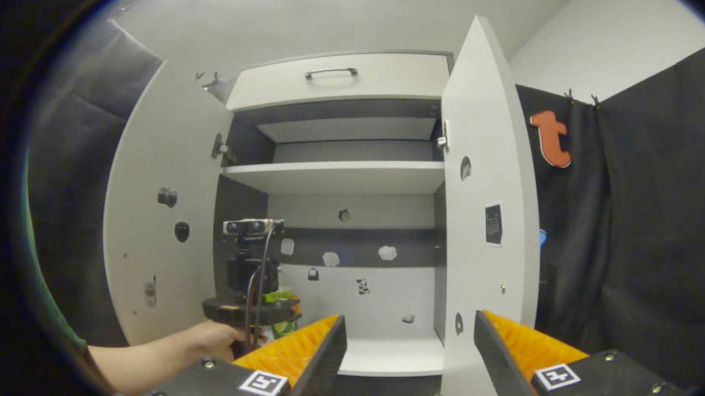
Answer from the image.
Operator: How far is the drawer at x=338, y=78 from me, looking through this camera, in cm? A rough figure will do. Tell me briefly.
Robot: Maybe 50 centimetres.
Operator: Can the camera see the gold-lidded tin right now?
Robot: no
